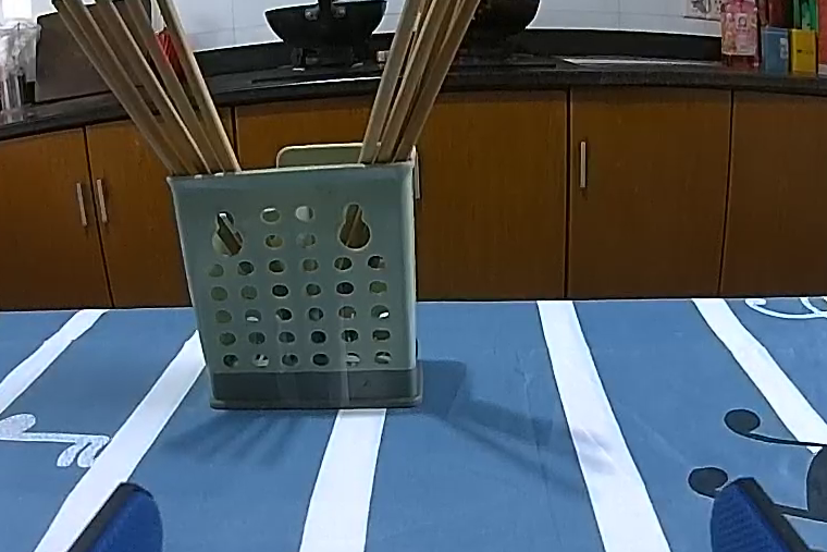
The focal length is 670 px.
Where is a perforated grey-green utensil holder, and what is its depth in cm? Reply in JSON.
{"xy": [298, 256], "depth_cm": 35.2}
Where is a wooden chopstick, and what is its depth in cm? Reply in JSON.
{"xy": [69, 4], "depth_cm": 26.3}
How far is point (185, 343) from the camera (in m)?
0.473
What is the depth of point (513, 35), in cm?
163.3
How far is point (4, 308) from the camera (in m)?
1.547
